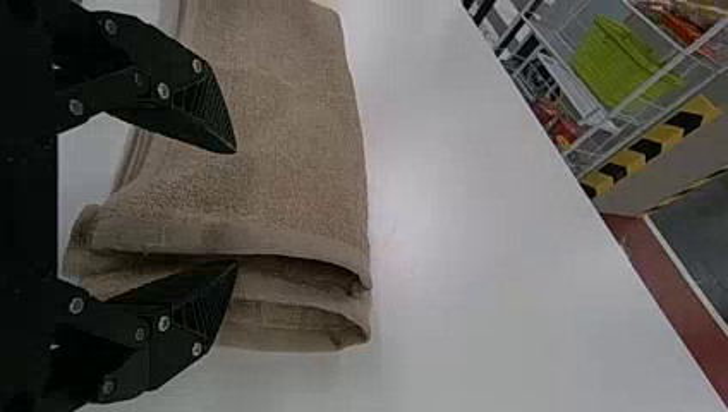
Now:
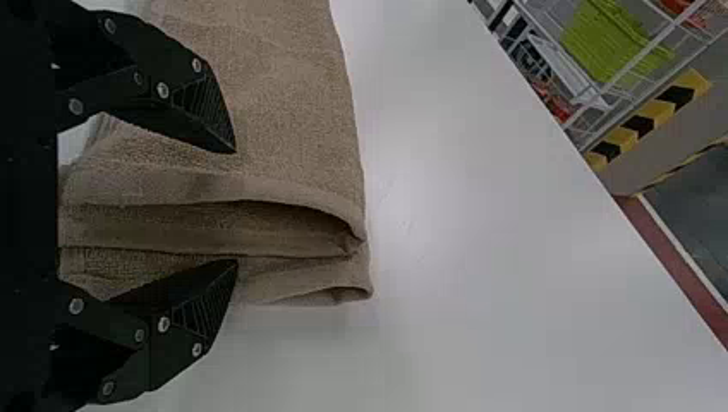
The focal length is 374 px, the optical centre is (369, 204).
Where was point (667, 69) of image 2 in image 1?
[675, 96]
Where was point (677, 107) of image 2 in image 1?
[685, 132]
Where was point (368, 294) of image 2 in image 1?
[367, 338]
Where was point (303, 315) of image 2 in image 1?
[305, 359]
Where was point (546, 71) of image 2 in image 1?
[555, 90]
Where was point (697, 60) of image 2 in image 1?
[706, 89]
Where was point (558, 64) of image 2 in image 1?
[568, 84]
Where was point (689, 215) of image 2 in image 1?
[695, 239]
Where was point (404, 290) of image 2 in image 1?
[401, 335]
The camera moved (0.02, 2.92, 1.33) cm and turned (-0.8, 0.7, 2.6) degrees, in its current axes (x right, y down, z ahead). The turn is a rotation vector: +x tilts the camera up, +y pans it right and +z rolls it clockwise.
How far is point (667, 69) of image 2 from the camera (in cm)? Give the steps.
Same point in image 1: (675, 96)
Lens distortion: small
Corrected for the turn = (675, 96) rotated by (0.8, -0.7, -2.6) degrees = (663, 78)
Parallax in y = 78 − 69 = 9 px, too small to triangulate
Depth by eye ≈ 136.6 cm
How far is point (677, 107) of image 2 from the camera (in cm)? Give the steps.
Same point in image 1: (685, 132)
Lens distortion: small
Corrected for the turn = (685, 132) rotated by (0.8, -0.7, -2.6) degrees = (675, 113)
Parallax in y = 113 − 107 = 6 px, too small to triangulate
Depth by eye ≈ 178.1 cm
